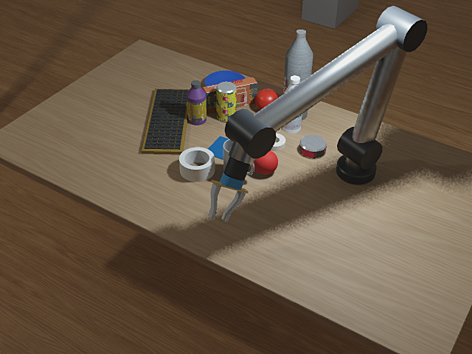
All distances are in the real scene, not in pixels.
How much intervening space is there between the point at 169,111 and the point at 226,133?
0.59 meters

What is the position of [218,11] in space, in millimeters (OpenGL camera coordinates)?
(-112, 1069, -4106)

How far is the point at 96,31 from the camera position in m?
3.89

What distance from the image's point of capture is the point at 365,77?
3.51 m

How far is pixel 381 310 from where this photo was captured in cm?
155.0

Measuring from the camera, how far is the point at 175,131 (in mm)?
2068

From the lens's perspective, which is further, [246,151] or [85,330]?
[85,330]

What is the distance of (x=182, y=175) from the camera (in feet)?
6.30

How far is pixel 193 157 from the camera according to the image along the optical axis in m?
1.96

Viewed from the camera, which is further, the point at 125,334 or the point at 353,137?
the point at 125,334

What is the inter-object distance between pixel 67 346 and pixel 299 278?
981mm

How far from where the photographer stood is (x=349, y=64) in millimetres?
1621

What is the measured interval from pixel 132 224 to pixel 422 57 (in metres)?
2.49

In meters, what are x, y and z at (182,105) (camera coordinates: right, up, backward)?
(-0.183, 0.244, -2.180)

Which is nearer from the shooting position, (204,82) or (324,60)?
(204,82)

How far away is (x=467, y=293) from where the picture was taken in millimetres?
1592

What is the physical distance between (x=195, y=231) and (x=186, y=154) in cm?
28.7
